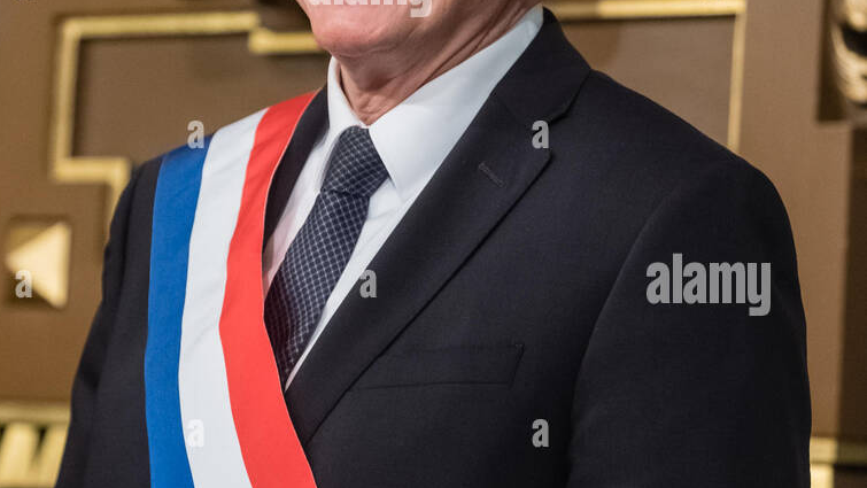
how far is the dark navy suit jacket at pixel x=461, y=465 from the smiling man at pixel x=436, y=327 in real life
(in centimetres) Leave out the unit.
9.8
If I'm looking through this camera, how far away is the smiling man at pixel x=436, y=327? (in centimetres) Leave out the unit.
220.2
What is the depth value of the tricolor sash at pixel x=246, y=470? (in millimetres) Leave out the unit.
2253
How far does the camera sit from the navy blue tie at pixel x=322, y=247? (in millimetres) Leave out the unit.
2322
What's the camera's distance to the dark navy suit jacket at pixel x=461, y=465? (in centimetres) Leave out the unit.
214.8
